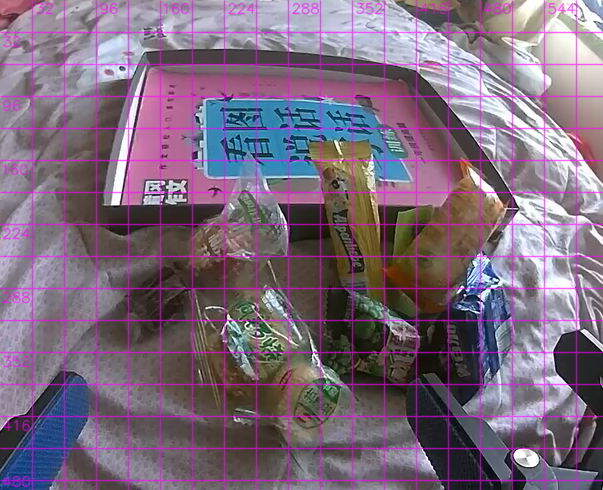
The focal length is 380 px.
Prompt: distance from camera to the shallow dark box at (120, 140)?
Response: Approximately 24.5 cm.

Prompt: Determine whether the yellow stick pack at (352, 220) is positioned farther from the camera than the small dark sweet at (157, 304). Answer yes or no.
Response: Yes

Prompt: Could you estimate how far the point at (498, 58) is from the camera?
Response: It's about 126.0 cm away.

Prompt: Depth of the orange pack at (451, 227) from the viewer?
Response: Close to 21.9 cm.

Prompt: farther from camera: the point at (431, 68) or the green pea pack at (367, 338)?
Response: Probably the point at (431, 68).

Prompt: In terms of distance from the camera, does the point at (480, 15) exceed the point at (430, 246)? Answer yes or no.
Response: Yes

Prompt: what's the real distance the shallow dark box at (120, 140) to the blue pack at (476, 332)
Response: approx 26.1 cm

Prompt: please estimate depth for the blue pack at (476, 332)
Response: I'd say 18.9 cm.

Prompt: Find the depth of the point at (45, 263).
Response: Its depth is about 17.6 cm.

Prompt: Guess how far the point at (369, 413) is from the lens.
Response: Around 18.8 cm.

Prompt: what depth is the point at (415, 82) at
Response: That's 40.4 cm.

